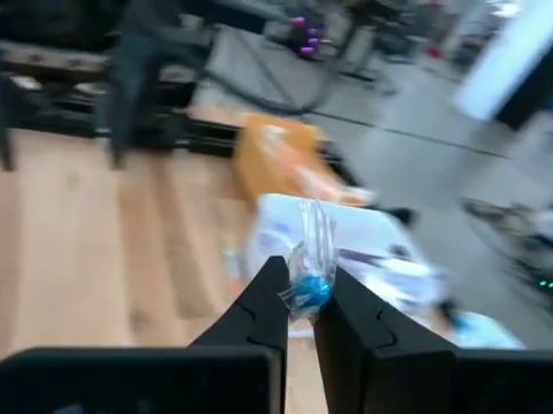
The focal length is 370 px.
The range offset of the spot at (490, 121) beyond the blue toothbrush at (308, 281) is 534 cm.
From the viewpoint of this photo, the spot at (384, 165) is 334 cm away.
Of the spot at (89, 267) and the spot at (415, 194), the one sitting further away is the spot at (415, 194).
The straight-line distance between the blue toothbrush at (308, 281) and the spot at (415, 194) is 322 cm.
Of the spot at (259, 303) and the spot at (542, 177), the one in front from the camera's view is the spot at (259, 303).
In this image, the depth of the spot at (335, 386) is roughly 8 cm.
